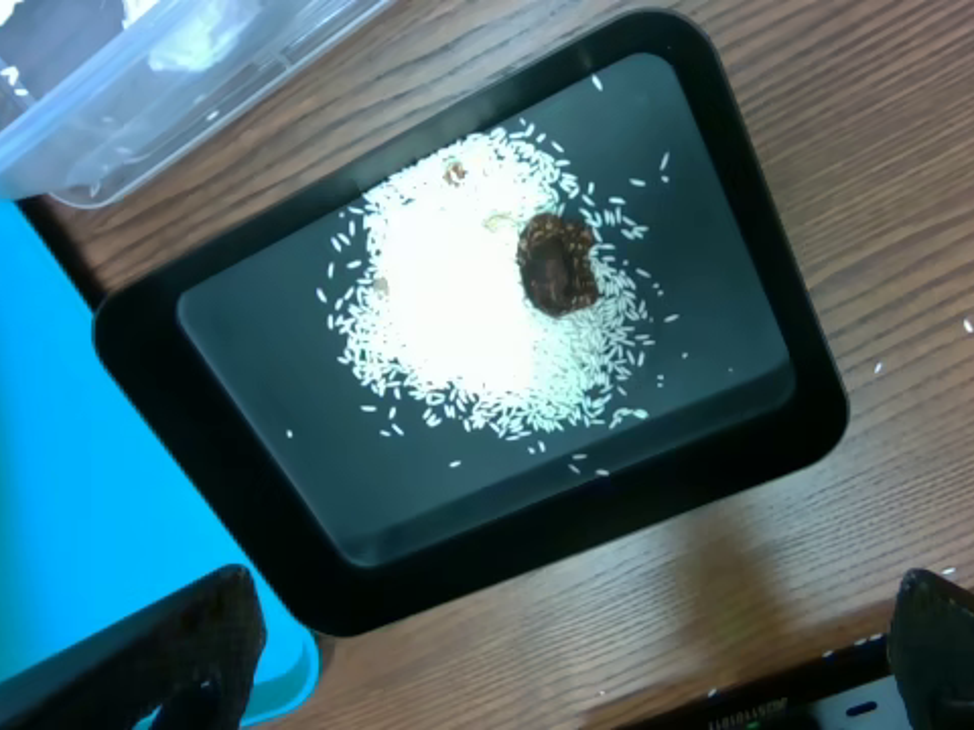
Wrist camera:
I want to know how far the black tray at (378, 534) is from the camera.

About 34.3 centimeters

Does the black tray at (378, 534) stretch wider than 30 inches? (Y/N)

N

